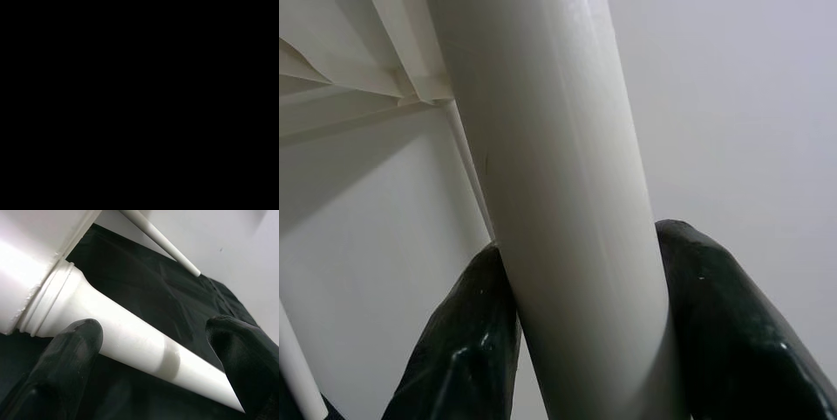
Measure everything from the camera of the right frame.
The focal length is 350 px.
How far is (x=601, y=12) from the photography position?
62 mm

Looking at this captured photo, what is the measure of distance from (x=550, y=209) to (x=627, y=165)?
17 millimetres

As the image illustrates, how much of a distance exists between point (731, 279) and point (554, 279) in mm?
31

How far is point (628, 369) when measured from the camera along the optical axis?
64mm

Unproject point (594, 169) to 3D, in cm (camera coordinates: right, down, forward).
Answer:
(0.6, -0.6, 6.1)

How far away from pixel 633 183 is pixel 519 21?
0.03 m

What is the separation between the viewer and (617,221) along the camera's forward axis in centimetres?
6.2

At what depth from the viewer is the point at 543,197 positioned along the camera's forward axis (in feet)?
0.20

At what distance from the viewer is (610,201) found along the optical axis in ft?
0.20

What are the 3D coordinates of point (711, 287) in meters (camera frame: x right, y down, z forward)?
(0.027, 0.014, 0.061)

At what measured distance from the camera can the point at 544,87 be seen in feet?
0.19

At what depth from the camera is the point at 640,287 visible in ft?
0.21

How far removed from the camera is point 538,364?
72 mm

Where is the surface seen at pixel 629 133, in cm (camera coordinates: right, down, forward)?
(1.4, -1.4, 6.7)

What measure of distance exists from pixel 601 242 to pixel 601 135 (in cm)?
1.8

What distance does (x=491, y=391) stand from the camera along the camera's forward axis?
0.200 ft

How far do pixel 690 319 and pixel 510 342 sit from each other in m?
0.03
